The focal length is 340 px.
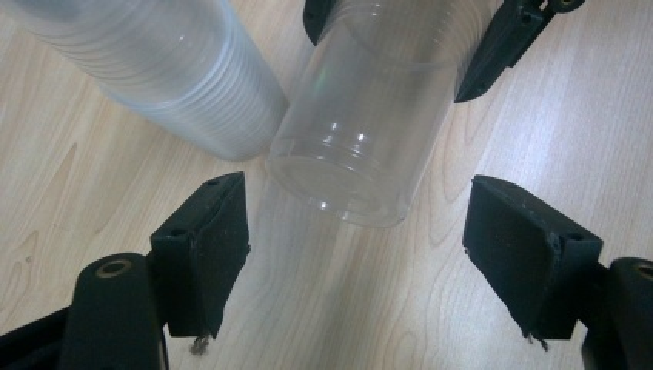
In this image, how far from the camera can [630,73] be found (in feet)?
0.667

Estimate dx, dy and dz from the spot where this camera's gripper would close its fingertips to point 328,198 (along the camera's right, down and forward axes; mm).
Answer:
(-9, -3, 8)

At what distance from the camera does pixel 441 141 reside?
0.215 m

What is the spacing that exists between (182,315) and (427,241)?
0.162 metres

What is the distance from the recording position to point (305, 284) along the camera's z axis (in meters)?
0.213

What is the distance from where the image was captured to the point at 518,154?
0.675 ft

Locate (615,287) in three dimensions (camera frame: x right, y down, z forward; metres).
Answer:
(0.053, 0.019, 0.061)

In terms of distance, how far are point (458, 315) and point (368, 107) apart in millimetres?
150

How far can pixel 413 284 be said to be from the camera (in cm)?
20.2

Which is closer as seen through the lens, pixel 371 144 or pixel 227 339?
pixel 371 144

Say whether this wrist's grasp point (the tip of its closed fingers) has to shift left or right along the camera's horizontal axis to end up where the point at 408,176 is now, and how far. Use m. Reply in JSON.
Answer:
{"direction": "right", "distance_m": 0.018}

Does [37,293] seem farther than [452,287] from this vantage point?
Yes

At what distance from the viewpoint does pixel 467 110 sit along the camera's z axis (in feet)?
0.708

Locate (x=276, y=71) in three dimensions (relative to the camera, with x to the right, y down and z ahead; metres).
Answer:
(-0.037, -0.083, 0.244)

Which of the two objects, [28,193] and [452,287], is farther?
[28,193]

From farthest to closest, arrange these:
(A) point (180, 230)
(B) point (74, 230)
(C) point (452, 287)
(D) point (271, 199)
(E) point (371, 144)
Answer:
(B) point (74, 230)
(D) point (271, 199)
(C) point (452, 287)
(E) point (371, 144)
(A) point (180, 230)

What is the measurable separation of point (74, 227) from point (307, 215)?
178 millimetres

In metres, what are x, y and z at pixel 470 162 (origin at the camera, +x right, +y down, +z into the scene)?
(0.090, -0.014, 0.209)

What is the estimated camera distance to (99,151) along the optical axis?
0.257m

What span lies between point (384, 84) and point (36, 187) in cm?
29.2

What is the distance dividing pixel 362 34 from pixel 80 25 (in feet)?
0.297

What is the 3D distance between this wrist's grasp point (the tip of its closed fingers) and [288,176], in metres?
0.026

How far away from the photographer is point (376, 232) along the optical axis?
21.1 cm

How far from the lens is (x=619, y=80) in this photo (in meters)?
0.204

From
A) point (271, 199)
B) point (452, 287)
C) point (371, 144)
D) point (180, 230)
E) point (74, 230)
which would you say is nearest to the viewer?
point (180, 230)

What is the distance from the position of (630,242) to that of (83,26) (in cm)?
27.5

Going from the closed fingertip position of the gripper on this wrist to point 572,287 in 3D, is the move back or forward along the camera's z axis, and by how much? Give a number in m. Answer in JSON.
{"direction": "back", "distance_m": 0.045}
